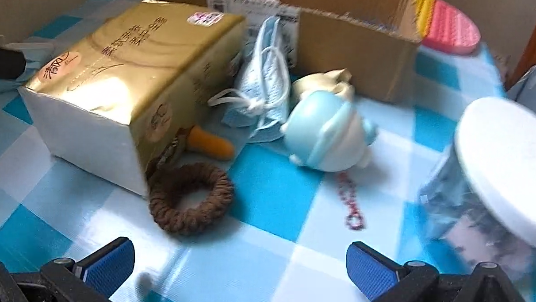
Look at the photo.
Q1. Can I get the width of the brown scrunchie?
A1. 5cm

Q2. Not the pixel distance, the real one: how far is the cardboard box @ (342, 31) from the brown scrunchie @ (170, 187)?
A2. 16cm

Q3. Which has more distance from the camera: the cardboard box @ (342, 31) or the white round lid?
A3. the cardboard box

